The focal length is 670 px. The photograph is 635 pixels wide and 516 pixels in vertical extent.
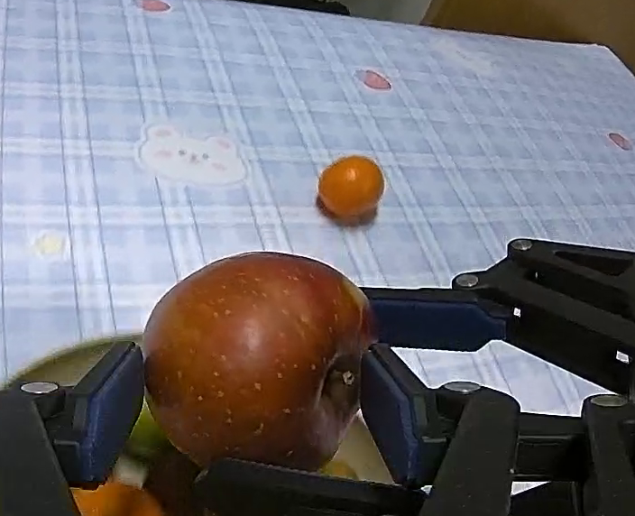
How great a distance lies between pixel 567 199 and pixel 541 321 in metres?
0.347

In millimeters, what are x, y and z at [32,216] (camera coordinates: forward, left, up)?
(312, 140, 19)

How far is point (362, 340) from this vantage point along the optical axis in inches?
6.23

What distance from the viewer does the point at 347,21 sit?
55.8 centimetres

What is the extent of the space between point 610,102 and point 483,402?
640 mm

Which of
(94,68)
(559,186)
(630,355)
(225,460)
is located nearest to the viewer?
(225,460)

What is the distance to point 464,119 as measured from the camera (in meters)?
0.513

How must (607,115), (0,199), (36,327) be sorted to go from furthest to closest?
(607,115), (0,199), (36,327)

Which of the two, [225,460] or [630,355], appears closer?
[225,460]

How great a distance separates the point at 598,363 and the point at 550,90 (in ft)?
1.644

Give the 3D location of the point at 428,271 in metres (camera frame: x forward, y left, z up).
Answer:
(0.389, -0.065, -0.009)

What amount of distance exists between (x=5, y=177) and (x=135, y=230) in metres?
0.075

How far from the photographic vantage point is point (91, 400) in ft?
0.354

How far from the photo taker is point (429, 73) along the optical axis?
0.545 metres

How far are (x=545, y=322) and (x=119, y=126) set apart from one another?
280 mm

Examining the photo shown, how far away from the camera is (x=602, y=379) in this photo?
0.554 ft

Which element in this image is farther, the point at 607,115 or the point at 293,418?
the point at 607,115

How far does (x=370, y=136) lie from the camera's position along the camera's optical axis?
0.453m

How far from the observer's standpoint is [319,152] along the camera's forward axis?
0.424 m

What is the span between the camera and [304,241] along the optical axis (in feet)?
1.214

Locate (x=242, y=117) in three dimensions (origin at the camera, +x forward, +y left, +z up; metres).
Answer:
(0.419, 0.047, 0.089)

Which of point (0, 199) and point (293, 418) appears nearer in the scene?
point (293, 418)

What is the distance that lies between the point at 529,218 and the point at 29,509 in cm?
43.7
